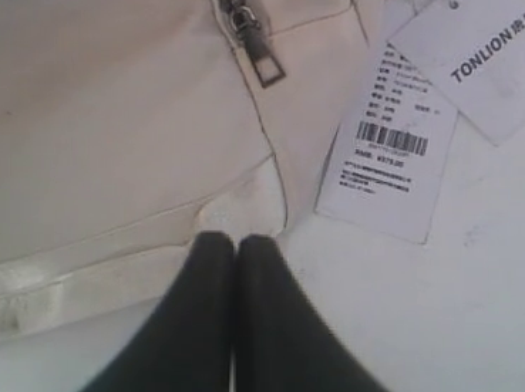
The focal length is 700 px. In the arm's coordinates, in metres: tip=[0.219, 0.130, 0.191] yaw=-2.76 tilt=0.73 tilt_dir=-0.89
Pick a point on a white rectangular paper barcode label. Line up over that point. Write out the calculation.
White rectangular paper barcode label: at (387, 154)
Spot straight below the gripper: (336, 323)
Error right in the image ≈ 0.025 m
Error up in the image ≈ 0.072 m
Image right, in the arm's axes = (cos(yaw), sin(yaw)) = (cos(-2.76), sin(-2.76)) = (-0.928, -0.372)
Image up, in the arm's axes = (-sin(yaw), cos(yaw)) = (0.372, -0.928)
Move = error right × image right + error up × image up = 0.025 × (-0.928, -0.372) + 0.072 × (0.372, -0.928) = (0.004, -0.076) m
Goal = tip + move = (0.219, 0.130) + (0.004, -0.076) = (0.223, 0.054) m
Length of the move = √(0.004² + (-0.076)²) = 0.076 m
Already lined up (within 0.02 m)? 0.076 ≥ 0.02, so no
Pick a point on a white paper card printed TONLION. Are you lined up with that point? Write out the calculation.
White paper card printed TONLION: at (501, 47)
Spot straight below the gripper: (336, 323)
Error right in the image ≈ 0.078 m
Error up in the image ≈ 0.121 m
Image right, in the arm's axes = (cos(yaw), sin(yaw)) = (cos(-2.76), sin(-2.76)) = (-0.928, -0.372)
Image up, in the arm's axes = (-sin(yaw), cos(yaw)) = (0.372, -0.928)
Move = error right × image right + error up × image up = 0.078 × (-0.928, -0.372) + 0.121 × (0.372, -0.928) = (-0.027, -0.141) m
Goal = tip + move = (0.219, 0.130) + (-0.027, -0.141) = (0.192, -0.011) m
Length of the move = √((-0.027)² + (-0.141)²) = 0.144 m
Lined up (within 0.02 m)? 0.144 ≥ 0.02, so no
